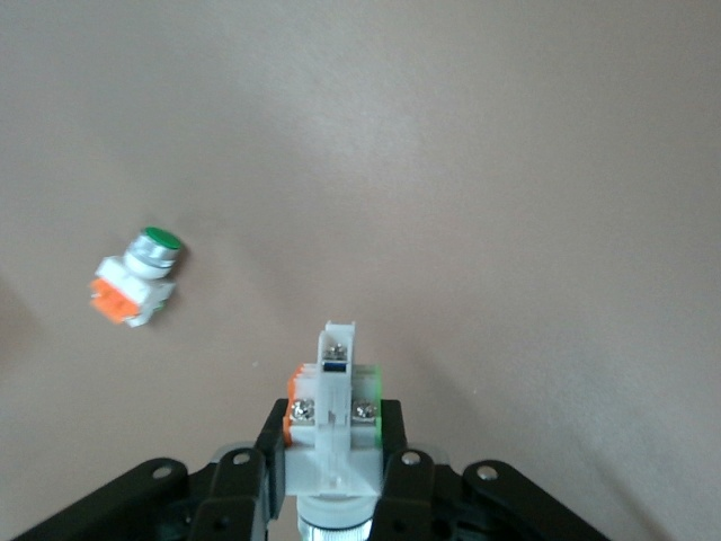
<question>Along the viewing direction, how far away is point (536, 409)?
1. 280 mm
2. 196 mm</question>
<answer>1. 280 mm</answer>
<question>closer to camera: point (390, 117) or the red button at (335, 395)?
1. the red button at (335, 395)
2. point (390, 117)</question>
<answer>1. the red button at (335, 395)</answer>
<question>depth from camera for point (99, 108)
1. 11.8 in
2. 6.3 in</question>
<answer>1. 11.8 in</answer>
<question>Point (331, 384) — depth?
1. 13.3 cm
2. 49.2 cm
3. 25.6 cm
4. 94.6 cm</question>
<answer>1. 13.3 cm</answer>
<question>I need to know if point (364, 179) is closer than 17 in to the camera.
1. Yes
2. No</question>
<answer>1. Yes</answer>
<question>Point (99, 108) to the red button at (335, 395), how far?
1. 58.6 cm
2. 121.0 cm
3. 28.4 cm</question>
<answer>3. 28.4 cm</answer>
